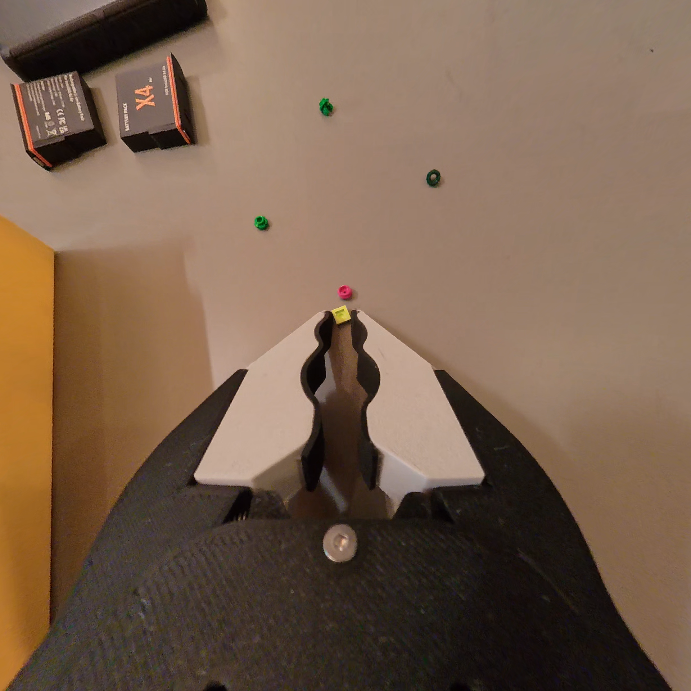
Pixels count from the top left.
Find the distance between point (452, 193) and the camera.
1) 3.3 inches 2) 6.6 inches
Answer:
2)
Distance between point (29, 452) and point (676, 678) please
1) 5.5 inches 2) 11.4 inches
Answer:
2)
I need the actual distance from point (559, 448) to point (452, 193), not the on-screen one.
1) 4.1 inches 2) 11.3 inches 3) 8.0 inches 4) 5.7 inches
Answer:
4)
For this image, determine the depth of point (369, 400).
1) 4.3 inches 2) 2.3 inches
Answer:
1)
If you stretched a string from point (369, 400) straight to point (12, 66), how long would it be?
1) 50.7 inches 2) 24.4 inches 3) 11.7 inches
Answer:
3)
What distance is point (12, 66) from the camera at?
1) 1.3 inches 2) 2.3 inches 3) 7.0 inches 4) 4.0 inches
Answer:
3)
Give me the depth of point (676, 678).
1) 4.6 inches 2) 1.2 inches 3) 2.3 inches 4) 8.9 inches
Answer:
1)
